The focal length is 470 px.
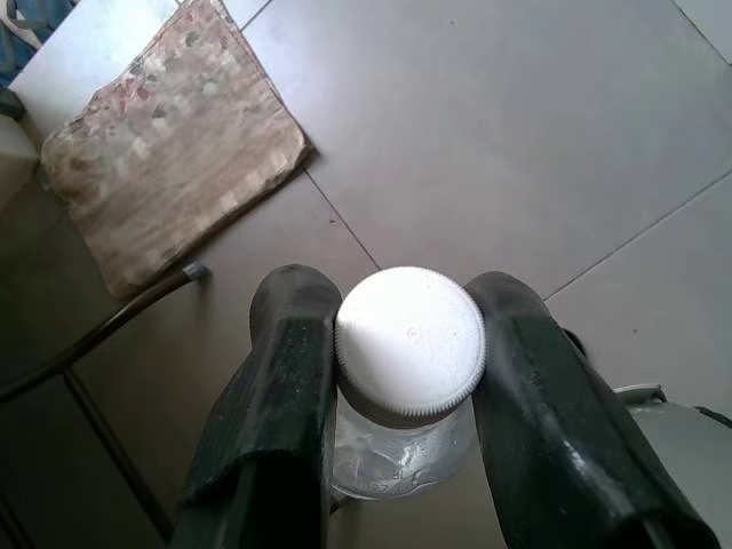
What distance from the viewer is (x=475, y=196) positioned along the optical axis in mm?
644

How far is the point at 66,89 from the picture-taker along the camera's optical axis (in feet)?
2.51

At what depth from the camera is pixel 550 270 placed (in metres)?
0.63

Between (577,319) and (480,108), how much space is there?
317 millimetres

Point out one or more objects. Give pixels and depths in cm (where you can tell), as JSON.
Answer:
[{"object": "clear bottle", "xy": [402, 458]}, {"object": "worn patterned doormat", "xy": [172, 159], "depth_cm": 72.6}]

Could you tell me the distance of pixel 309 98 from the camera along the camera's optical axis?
676 millimetres

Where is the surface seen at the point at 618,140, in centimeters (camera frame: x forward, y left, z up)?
(60.2, -32.2, 17.4)

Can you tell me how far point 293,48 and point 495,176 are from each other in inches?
13.65

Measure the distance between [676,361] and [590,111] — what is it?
349mm

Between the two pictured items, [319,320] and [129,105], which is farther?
[129,105]

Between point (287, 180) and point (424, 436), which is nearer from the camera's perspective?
point (424, 436)

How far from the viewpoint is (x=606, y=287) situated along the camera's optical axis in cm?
62.1

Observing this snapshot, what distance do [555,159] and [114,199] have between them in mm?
679

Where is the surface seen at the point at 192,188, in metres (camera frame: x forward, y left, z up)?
(0.722, 0.277, 0.134)

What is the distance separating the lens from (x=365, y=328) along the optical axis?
7.9 centimetres

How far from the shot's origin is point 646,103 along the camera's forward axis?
592 millimetres

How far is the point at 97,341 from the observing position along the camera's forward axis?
666mm

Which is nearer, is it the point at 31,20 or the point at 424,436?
the point at 424,436
